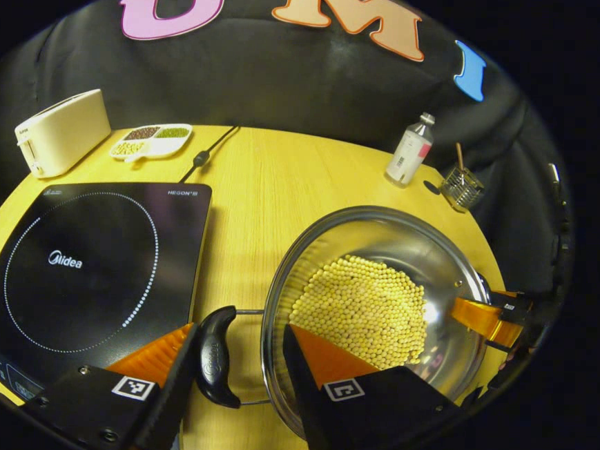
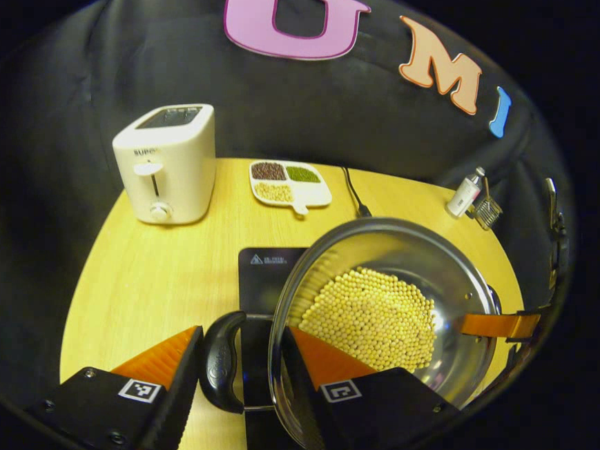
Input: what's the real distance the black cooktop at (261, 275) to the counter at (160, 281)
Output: About 133 millimetres.
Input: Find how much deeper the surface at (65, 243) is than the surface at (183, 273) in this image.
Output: by 38 millimetres
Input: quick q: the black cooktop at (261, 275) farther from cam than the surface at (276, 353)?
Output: yes
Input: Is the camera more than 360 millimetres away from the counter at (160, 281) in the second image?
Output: no
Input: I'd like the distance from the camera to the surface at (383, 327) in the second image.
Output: It's 193 millimetres away.
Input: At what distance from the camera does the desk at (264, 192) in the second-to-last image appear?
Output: About 305 millimetres.
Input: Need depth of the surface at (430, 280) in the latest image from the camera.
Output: 234 millimetres from the camera.
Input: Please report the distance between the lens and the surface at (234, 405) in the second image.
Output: 78 millimetres or so.
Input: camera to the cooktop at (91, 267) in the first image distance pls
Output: About 117 millimetres from the camera.
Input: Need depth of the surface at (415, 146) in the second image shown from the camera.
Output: The camera is 512 millimetres from the surface at (415, 146) in the second image shown.
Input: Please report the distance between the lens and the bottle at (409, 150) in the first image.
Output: 365 millimetres or so.
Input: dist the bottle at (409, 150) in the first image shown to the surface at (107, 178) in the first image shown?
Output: approx 541 millimetres
